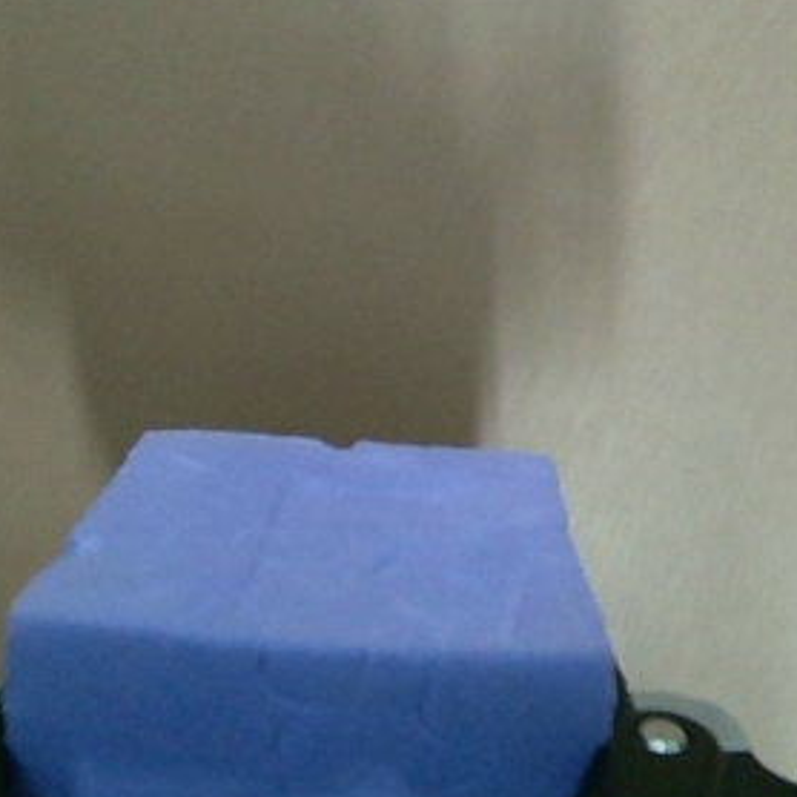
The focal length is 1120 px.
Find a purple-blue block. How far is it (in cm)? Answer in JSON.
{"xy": [311, 672], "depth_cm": 10.8}
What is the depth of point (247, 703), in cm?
10.9
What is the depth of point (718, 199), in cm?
19.2
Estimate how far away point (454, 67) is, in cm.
19.0
